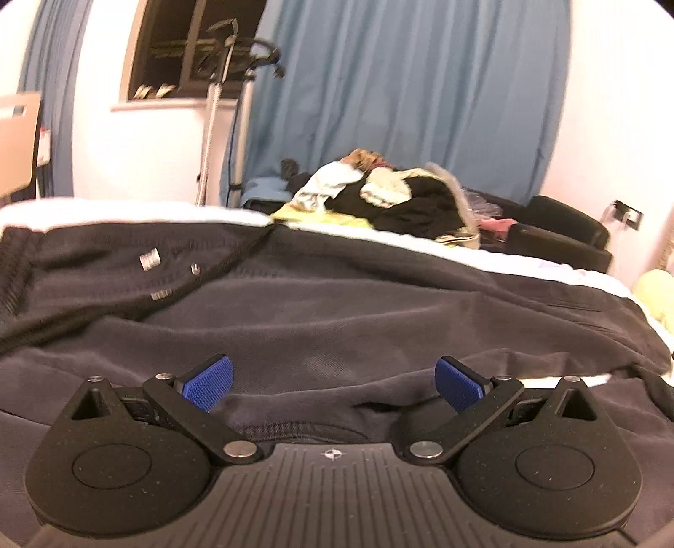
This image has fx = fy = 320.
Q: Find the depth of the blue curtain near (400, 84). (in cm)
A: Roughly 123.5 centimeters
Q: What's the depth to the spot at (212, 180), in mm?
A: Roughly 1191 millimeters
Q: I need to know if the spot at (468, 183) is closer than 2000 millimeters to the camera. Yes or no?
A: Yes
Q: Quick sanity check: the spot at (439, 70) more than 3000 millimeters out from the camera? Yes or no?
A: No
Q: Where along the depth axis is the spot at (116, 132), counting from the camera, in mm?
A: Roughly 1160 millimeters
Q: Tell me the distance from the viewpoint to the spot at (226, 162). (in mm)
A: Roughly 1139 millimeters
